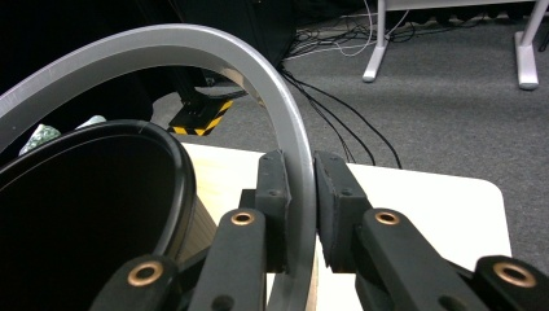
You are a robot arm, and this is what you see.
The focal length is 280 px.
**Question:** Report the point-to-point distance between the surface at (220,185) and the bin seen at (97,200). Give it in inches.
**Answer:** 9.8

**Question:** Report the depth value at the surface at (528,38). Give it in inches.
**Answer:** 58.2

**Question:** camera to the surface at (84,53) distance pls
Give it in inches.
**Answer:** 6.7

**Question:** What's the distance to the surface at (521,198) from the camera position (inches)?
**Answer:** 40.1

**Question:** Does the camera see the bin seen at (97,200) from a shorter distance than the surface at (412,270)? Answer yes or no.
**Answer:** No.

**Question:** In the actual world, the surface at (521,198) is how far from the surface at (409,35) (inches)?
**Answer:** 52.0

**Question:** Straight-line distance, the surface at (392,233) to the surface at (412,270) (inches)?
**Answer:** 0.4

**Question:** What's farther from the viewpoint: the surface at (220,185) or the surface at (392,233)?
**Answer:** surface at (220,185)

